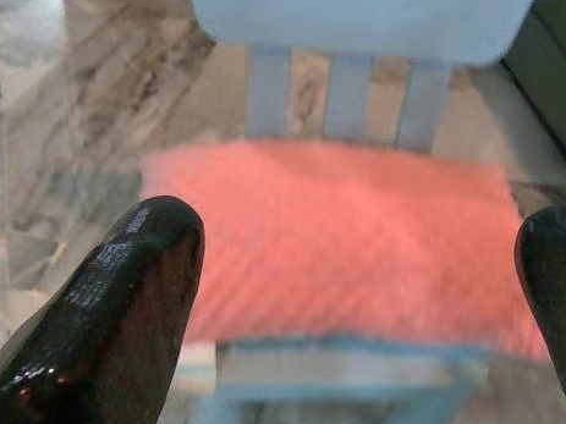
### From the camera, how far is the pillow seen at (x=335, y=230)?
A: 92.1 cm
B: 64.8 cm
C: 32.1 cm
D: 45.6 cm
D

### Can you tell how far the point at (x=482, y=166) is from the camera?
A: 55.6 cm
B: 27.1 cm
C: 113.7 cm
A

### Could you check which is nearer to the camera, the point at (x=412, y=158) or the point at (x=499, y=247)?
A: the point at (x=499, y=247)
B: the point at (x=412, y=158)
A

